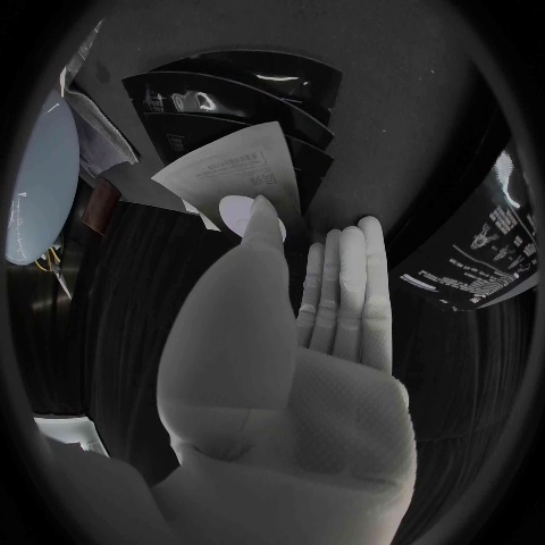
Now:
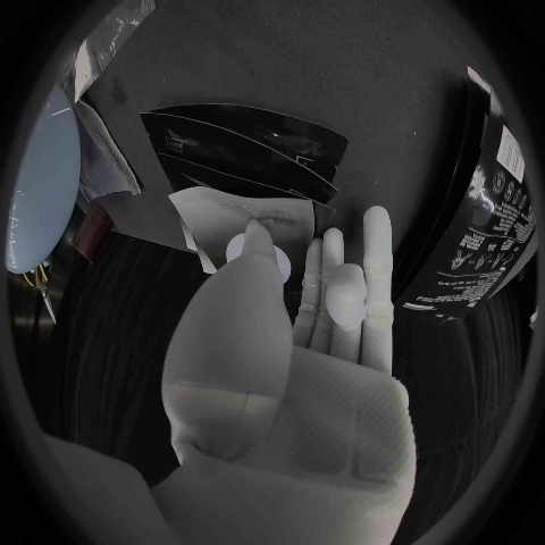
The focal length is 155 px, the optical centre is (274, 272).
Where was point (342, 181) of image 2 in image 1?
[341, 126]
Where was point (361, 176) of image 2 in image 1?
[365, 120]
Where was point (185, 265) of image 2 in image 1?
[196, 225]
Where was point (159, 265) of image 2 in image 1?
[170, 228]
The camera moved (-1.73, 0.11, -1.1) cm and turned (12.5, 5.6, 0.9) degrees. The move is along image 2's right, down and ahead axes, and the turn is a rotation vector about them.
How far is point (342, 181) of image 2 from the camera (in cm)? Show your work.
Match in image 1: (341, 126)
Lens distortion: too large to triangulate
Depth by eye ~ 9.1 cm
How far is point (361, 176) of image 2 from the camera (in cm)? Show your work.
Match in image 1: (365, 120)
Lens distortion: too large to triangulate
Depth by eye ~ 8.3 cm
